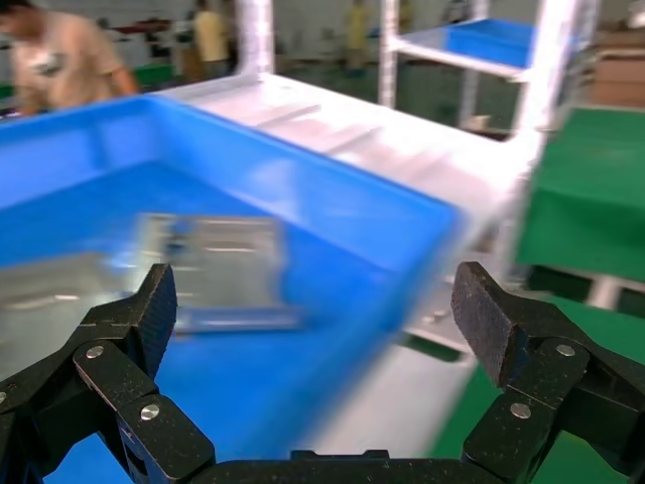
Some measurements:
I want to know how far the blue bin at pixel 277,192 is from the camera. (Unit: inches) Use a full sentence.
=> The z-distance from the camera to the blue bin at pixel 277,192 is 16.6 in.
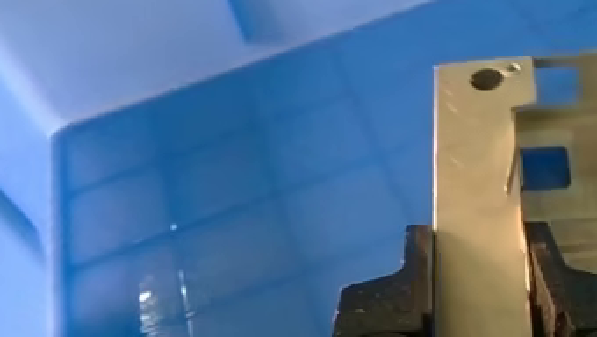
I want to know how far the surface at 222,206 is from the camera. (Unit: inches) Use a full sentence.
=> The z-distance from the camera to the surface at 222,206 is 11.6 in.
